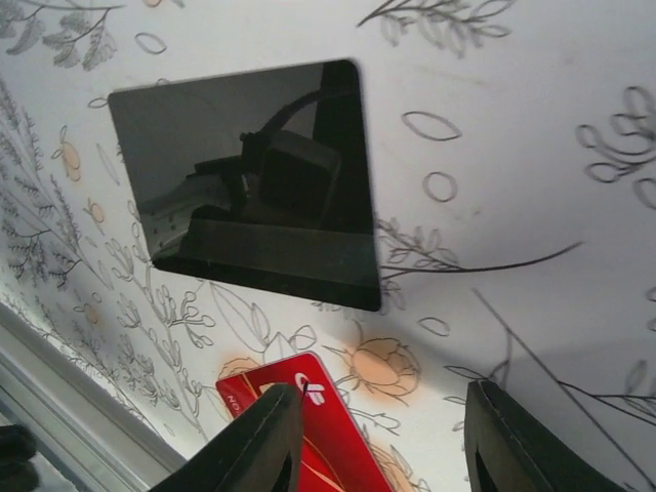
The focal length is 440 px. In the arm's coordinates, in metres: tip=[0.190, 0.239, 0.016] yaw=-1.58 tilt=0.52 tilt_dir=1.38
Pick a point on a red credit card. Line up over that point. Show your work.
Red credit card: pixel (337, 463)
Spot straight below the gripper: (410, 381)
Offset right in the picture: about -0.025 m
Offset up in the picture: about -0.039 m
Picture right, in the arm's axes = (cos(yaw), sin(yaw)) = (cos(-1.58), sin(-1.58)) = (-0.009, -1.000)
Picture up, in the arm's axes = (-sin(yaw), cos(yaw)) = (1.000, -0.009)
Move = offset right * picture right + offset up * picture up = -0.025 * (-0.009, -1.000) + (-0.039) * (1.000, -0.009) = (-0.039, 0.025) m
Goal = tip + move = (0.190, 0.239) + (-0.039, 0.025) = (0.151, 0.264) m
Length of the move = sqrt((-0.039)^2 + 0.025^2) = 0.046 m
Lined up already (within 0.02 m)? 0.046 >= 0.02, so no
